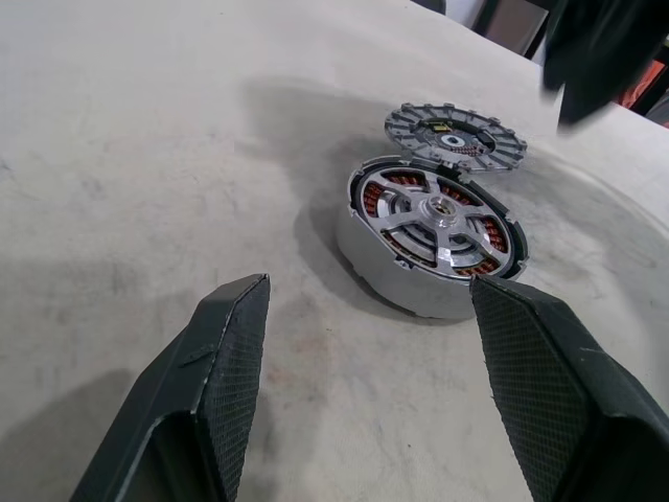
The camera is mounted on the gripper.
point (x=363, y=480) distance from lens: 12.5cm.
3D distance between point (x=50, y=380) and point (x=169, y=109): 17.2cm.
point (x=195, y=360) range from camera: 6.6cm.
